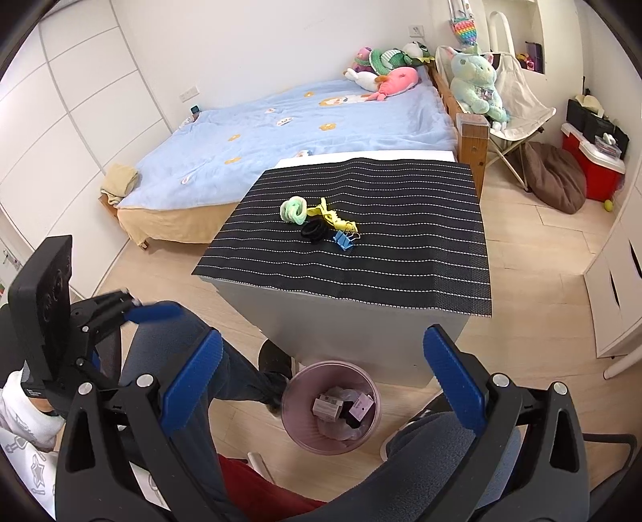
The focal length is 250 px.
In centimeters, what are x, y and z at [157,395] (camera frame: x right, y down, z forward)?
(-5.6, 4.6, 6.1)

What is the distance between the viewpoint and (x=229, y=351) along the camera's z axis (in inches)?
15.88

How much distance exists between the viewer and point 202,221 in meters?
0.896

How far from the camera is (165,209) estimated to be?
3.000 feet

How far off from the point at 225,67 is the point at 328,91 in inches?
36.37

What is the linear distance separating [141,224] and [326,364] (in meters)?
1.306

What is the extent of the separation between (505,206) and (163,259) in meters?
1.882

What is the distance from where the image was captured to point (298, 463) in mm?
520

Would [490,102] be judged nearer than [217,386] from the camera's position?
No

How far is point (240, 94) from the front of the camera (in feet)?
5.064

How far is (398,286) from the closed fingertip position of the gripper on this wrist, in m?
0.157

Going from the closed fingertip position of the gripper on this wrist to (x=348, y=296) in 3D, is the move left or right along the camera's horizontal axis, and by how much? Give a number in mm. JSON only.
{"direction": "right", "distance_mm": 30}

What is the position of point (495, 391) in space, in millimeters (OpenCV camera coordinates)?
(59, 44, 59)

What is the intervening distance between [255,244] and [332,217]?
12.8cm

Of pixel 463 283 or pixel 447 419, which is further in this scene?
pixel 463 283

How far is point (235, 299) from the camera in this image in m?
0.401

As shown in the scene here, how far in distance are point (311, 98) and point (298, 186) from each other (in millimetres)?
1077

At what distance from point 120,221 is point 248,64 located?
55.81 inches

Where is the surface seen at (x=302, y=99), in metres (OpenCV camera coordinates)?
(-0.108, -0.948, 1.234)

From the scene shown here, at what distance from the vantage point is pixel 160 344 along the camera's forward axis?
276 millimetres

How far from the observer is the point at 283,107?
3.994 ft

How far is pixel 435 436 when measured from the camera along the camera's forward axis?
153 millimetres

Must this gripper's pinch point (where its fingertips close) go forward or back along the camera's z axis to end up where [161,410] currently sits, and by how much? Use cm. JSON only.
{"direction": "back", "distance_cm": 7.3}

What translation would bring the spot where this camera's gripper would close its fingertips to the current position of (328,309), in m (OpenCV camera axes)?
(0.008, 0.025, 0.178)

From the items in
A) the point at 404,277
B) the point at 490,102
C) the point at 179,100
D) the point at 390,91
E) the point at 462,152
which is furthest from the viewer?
the point at 179,100

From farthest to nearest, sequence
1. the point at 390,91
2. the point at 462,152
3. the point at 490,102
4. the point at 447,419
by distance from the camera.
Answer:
the point at 390,91, the point at 490,102, the point at 462,152, the point at 447,419

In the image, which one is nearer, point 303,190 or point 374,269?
point 374,269
